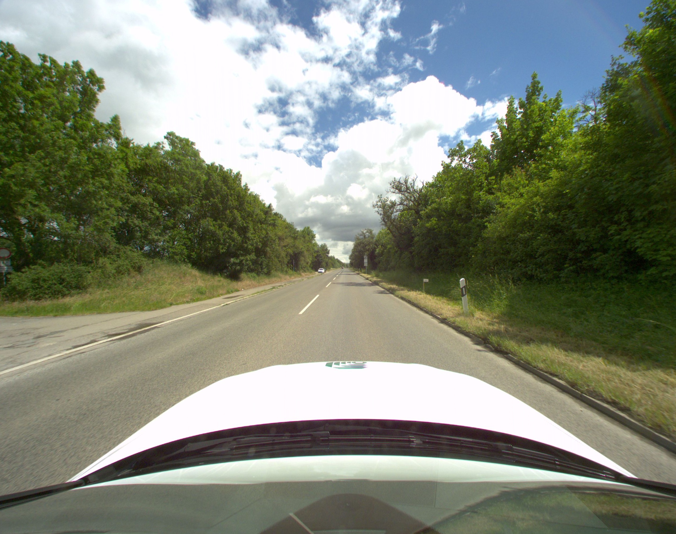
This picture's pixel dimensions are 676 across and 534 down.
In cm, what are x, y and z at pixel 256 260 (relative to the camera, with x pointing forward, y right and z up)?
(2773, -945, 50)

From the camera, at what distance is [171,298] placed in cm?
1242

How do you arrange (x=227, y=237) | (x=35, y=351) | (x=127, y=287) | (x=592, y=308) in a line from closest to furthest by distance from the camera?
(x=35, y=351)
(x=592, y=308)
(x=127, y=287)
(x=227, y=237)

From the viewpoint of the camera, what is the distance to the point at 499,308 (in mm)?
8053

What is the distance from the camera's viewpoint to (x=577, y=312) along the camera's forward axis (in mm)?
6565

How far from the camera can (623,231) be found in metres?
6.30

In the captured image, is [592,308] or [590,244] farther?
[590,244]

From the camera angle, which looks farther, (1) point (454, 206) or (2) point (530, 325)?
(1) point (454, 206)

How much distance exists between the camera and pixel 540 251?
8823 millimetres

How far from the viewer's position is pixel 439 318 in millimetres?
7332

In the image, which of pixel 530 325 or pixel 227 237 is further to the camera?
pixel 227 237

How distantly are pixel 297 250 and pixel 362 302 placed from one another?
34809mm

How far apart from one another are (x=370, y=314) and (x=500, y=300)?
436 cm

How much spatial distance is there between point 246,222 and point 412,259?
49.4 feet

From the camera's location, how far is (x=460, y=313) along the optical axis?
7040 mm

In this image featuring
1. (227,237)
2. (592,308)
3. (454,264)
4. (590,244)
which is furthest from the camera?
(227,237)

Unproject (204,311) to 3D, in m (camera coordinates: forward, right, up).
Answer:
(10.20, -5.57, -1.85)

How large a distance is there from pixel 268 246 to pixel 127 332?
24148 millimetres

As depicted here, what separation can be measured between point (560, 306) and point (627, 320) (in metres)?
1.65

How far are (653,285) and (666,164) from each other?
2817 millimetres

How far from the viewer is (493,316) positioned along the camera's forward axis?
7124mm

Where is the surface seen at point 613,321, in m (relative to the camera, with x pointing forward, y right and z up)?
(4.88, 5.22, -1.08)

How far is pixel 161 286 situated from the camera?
1435 centimetres
